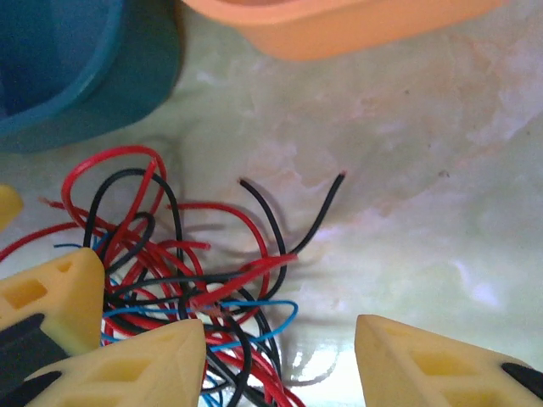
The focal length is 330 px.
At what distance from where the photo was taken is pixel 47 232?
0.214 meters

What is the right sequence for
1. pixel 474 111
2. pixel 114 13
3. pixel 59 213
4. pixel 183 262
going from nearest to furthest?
1. pixel 114 13
2. pixel 474 111
3. pixel 183 262
4. pixel 59 213

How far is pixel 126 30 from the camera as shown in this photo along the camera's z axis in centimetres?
12.7

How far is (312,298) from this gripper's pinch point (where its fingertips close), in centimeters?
7.9

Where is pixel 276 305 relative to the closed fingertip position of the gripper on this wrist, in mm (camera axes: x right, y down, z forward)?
(-1, 17, 82)

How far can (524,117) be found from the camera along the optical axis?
142 mm

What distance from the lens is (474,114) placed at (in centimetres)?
14.7

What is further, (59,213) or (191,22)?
(59,213)

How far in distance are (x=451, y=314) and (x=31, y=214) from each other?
26.0cm

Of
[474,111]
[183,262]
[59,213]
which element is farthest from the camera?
[59,213]

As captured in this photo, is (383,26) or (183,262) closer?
(383,26)

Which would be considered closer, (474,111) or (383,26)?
(383,26)

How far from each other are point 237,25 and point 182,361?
4.08 inches

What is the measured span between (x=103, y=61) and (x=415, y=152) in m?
0.138

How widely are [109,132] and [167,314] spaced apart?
0.116 m

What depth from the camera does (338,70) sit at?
6.45 inches

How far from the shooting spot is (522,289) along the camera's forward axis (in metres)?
0.143

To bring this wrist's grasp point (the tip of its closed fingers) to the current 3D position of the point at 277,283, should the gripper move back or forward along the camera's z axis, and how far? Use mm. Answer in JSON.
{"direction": "forward", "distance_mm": 76}

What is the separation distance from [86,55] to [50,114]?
0.092m

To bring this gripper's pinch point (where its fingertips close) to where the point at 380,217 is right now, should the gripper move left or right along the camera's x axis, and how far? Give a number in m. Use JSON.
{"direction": "right", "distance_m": 0.050}

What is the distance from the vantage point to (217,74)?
7.17 inches

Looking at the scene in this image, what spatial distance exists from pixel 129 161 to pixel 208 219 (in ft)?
0.206

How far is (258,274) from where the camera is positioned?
161 mm

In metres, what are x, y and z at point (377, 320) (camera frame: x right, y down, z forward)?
(0.027, 0.030, 0.085)

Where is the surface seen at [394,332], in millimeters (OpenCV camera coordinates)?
(29, 31, 78)

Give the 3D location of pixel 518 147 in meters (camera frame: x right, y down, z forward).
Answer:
(0.107, -0.025, 0.142)

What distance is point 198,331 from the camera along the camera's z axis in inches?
3.48
